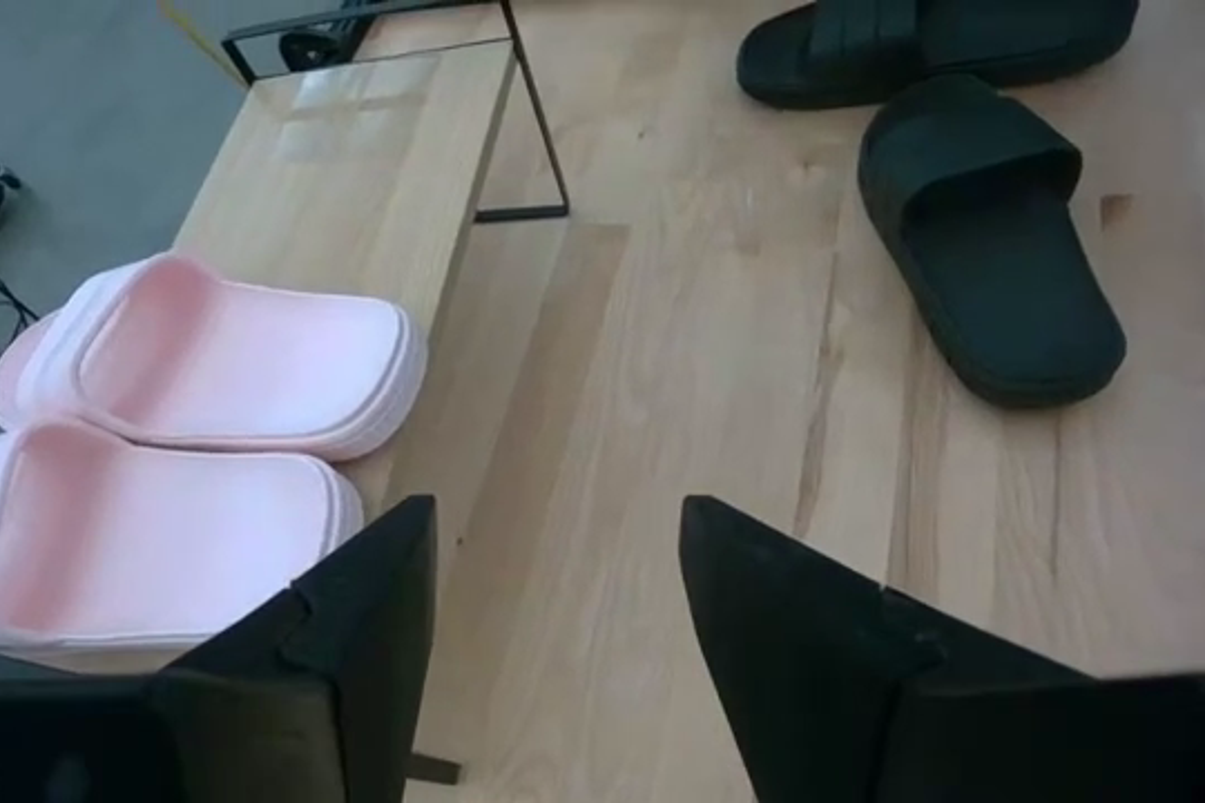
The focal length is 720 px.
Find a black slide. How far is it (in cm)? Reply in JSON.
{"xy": [969, 170], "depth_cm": 40.2}
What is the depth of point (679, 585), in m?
0.399
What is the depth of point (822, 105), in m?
0.525
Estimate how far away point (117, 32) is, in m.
2.789
